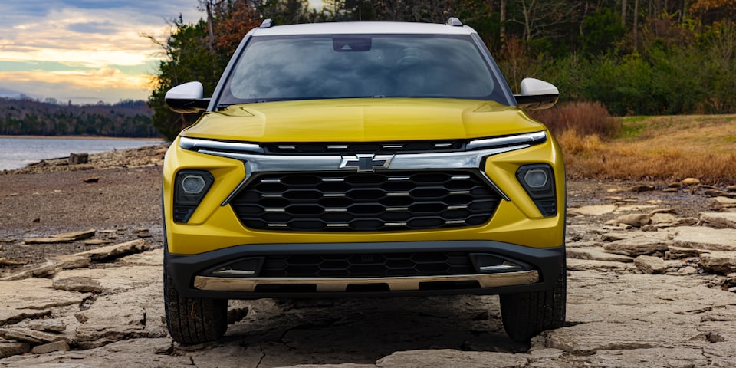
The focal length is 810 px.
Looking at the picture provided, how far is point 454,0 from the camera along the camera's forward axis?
1816 inches

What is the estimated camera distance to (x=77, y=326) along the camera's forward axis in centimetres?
481

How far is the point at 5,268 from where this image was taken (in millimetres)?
7336

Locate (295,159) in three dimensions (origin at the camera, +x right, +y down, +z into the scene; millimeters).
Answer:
(-323, -108, 3592)

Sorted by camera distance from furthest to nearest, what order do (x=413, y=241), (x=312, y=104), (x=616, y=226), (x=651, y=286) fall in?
(x=616, y=226)
(x=651, y=286)
(x=312, y=104)
(x=413, y=241)

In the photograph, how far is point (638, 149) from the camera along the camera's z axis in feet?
66.4

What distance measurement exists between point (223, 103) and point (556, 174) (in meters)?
2.02

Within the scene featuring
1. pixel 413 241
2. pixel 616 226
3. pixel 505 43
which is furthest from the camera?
pixel 505 43

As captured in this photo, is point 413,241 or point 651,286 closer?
point 413,241

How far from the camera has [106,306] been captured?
5430 mm

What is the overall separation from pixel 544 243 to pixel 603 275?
9.61 feet

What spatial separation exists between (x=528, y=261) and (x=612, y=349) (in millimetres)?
729

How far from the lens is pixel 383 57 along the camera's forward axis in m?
5.18

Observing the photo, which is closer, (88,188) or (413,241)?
(413,241)

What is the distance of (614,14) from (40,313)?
51.8 metres

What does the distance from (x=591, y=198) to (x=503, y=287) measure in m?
9.78

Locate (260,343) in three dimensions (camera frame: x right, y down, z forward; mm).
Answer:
(-595, 879, 4453)

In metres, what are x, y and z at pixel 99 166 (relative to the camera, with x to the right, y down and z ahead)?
(-9.53, -0.61, 28.58)

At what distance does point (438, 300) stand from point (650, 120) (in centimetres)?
2377

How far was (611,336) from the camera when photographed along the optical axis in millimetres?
4199

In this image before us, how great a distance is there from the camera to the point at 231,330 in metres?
4.85

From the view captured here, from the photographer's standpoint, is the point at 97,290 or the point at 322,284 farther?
the point at 97,290

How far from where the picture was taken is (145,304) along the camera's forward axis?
5484 millimetres
